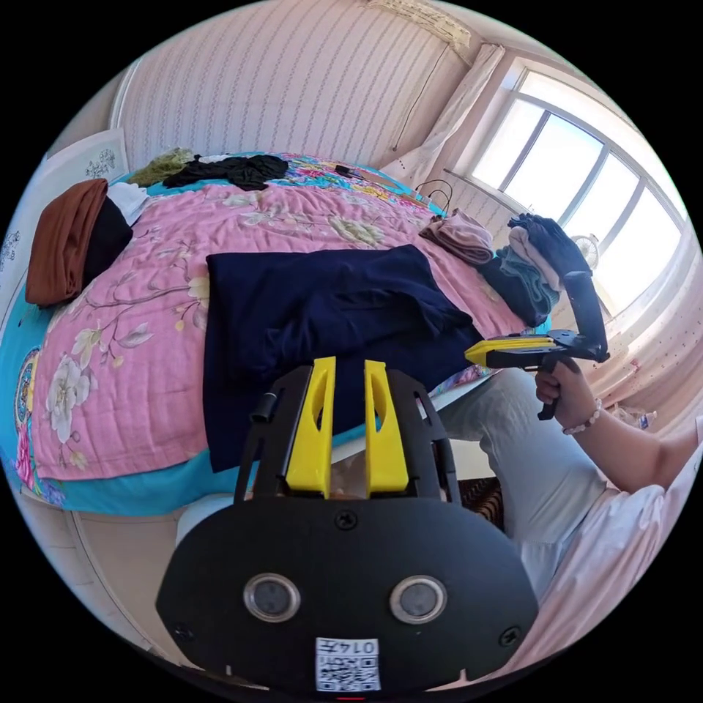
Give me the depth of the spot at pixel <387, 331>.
11.7 inches.
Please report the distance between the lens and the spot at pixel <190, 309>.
9.0 inches.
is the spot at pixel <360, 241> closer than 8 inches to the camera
Nope.
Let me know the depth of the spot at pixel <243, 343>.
8.3 inches.
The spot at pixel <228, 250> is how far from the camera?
12.6 inches.
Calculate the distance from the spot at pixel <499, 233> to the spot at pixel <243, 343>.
79.4 inches.
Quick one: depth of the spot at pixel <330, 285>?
12.0 inches.
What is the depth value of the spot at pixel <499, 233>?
50.7 inches.
